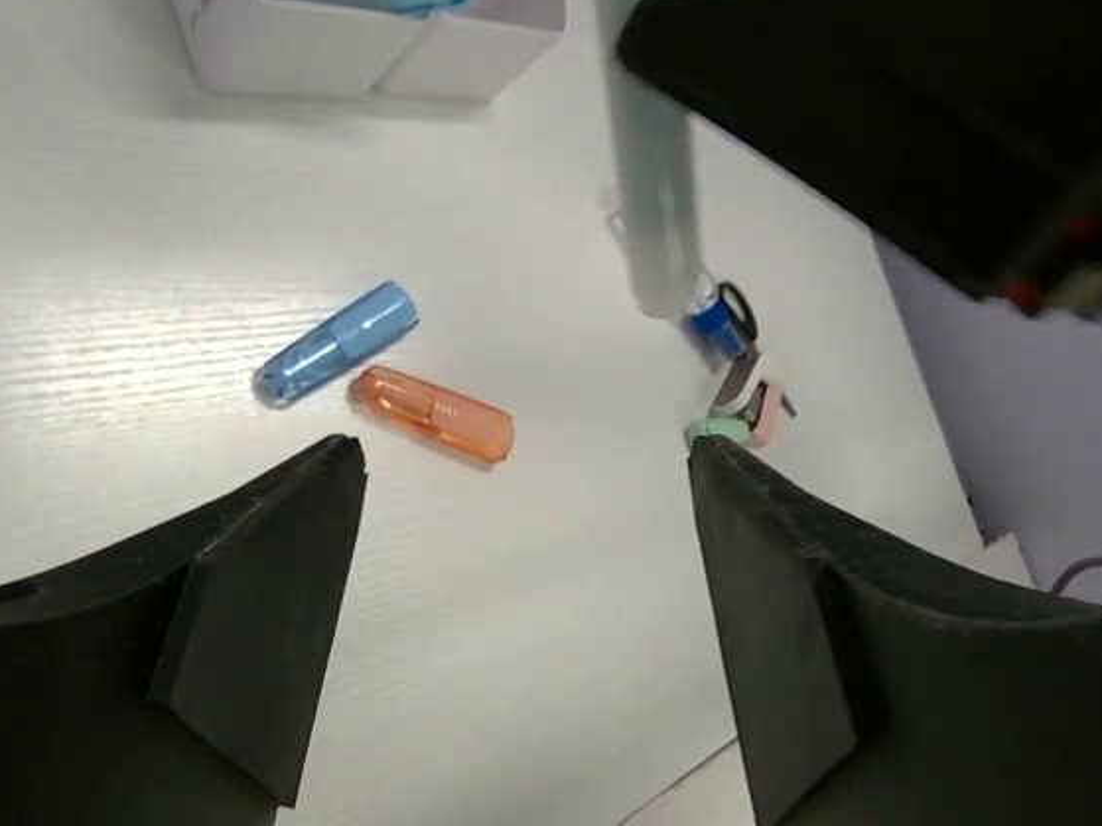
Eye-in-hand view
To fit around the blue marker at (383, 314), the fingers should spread 24 millimeters.
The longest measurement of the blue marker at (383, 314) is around 85 millimeters.
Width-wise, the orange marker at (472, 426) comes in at 25 millimeters.
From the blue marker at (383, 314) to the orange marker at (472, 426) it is 69 millimeters.
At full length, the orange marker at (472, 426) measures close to 86 millimeters.
